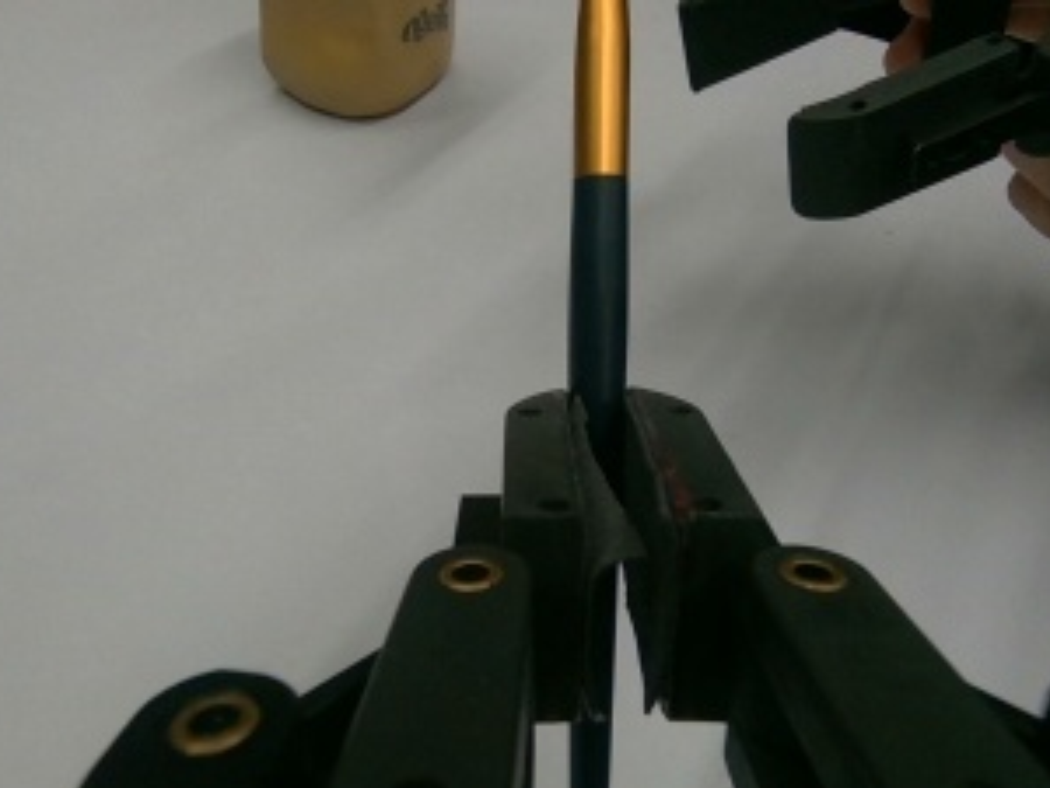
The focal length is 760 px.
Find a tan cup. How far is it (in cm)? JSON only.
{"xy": [355, 50], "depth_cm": 29.6}
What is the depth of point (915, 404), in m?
0.248
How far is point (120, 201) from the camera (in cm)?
27.9
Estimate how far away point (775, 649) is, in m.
0.064
